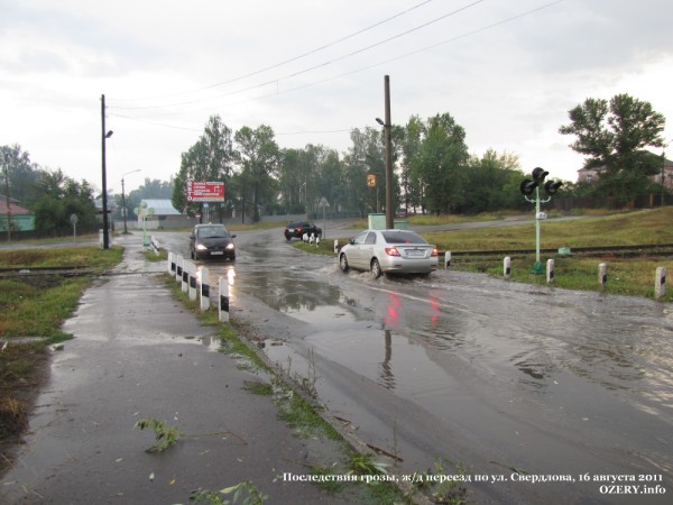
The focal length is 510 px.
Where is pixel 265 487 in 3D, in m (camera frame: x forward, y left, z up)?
(3.30, 0.46, -1.51)

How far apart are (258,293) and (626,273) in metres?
10.9

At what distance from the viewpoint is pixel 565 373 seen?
19.3 feet

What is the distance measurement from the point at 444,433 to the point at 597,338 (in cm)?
435

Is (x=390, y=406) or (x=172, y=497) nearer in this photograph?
(x=172, y=497)

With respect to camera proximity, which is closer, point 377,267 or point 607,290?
point 607,290

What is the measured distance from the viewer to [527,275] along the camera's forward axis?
15289 millimetres

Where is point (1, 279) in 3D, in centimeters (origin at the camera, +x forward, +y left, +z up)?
(1414, 920, -76)

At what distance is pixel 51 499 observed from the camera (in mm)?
3191

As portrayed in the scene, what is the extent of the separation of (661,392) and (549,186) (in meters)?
11.5

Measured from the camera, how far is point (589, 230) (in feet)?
114

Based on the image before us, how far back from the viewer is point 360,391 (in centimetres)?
546

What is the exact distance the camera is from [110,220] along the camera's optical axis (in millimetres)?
79188

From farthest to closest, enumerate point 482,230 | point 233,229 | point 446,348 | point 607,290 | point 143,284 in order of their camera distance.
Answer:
point 233,229, point 482,230, point 143,284, point 607,290, point 446,348

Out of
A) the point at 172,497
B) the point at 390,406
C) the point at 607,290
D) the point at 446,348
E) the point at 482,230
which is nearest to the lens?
the point at 172,497

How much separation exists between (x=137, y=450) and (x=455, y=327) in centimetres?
574

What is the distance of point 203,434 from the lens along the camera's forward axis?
4172 mm

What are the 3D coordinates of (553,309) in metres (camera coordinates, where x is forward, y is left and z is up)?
(10.03, -4.23, -1.10)

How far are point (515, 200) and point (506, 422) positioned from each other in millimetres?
70008

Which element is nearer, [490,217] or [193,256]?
[193,256]

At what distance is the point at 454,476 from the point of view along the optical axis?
138 inches

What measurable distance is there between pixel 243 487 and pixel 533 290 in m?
11.1

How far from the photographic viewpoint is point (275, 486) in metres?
3.32
